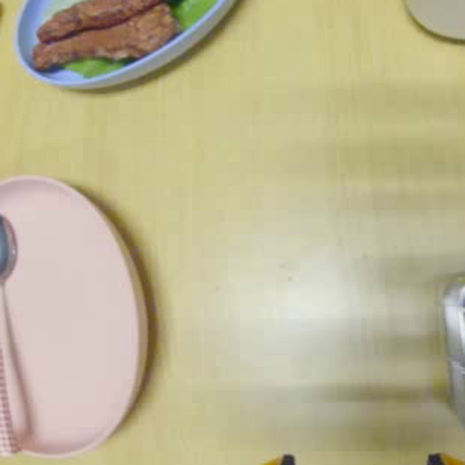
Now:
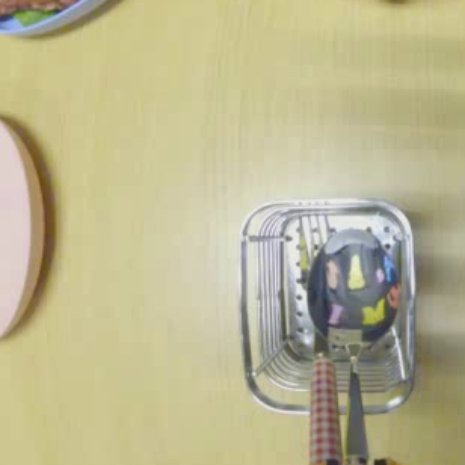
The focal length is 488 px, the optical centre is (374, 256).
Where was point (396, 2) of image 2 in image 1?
out of view
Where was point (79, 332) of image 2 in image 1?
[199, 424]
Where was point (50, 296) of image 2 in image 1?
[159, 385]
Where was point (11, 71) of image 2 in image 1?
[73, 130]
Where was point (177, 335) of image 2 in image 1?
[326, 416]
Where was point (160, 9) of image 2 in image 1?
[251, 60]
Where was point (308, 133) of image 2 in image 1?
[449, 192]
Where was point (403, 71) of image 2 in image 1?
out of view
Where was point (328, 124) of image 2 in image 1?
out of view
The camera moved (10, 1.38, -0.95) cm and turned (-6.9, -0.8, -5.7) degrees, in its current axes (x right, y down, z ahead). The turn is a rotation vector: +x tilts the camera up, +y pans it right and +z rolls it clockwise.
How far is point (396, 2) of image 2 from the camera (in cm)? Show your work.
Same point in image 1: out of view, so can't triangulate
Estimated depth ≈ 30.2 cm
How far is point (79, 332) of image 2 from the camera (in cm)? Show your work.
Same point in image 1: (199, 424)
Lens distortion: too large to triangulate
Estimated depth ≈ 31.3 cm
